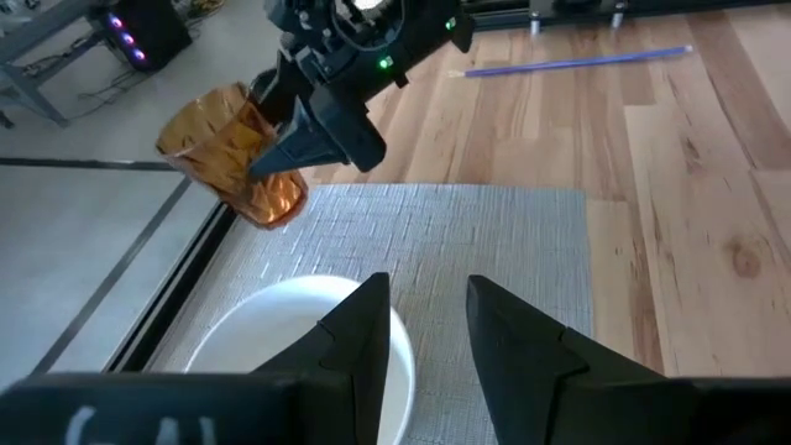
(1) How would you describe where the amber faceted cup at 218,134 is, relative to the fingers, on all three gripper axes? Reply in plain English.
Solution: The arm brings its fingertips to the amber faceted cup at 218,134 by translating the gripper 0.15 m to the left, 0.02 m up and 0.21 m forward.
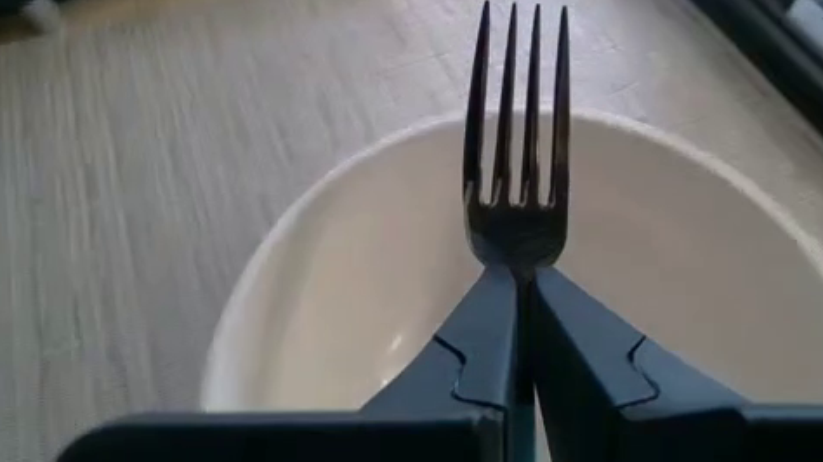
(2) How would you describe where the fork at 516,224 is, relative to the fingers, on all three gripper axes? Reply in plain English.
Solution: The arm brings its fingertips to the fork at 516,224 by translating the gripper 0.00 m to the left, 0.01 m up and 0.01 m forward.
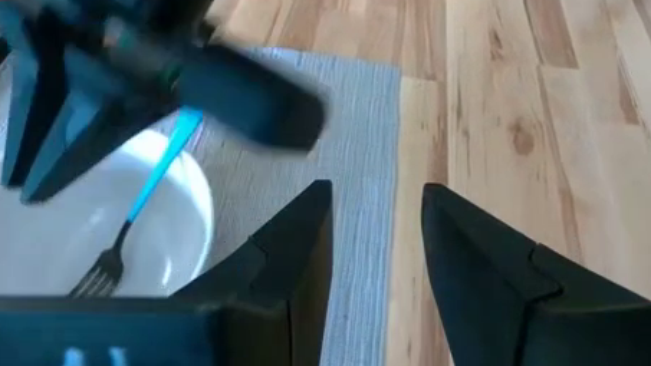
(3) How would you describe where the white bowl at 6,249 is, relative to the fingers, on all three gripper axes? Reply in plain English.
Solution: The arm brings its fingertips to the white bowl at 6,249 by translating the gripper 0.21 m to the left, 0.11 m down and 0.14 m forward.
